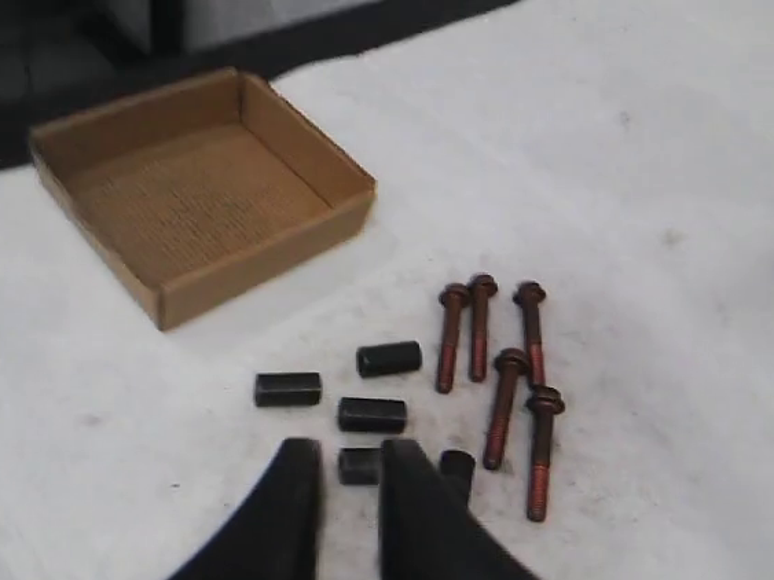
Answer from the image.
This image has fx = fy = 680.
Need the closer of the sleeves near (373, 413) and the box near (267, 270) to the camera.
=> Closer: the sleeves
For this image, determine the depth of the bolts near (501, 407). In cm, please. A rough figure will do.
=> The depth is 37 cm.
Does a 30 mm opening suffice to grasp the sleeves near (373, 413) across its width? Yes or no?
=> Yes.
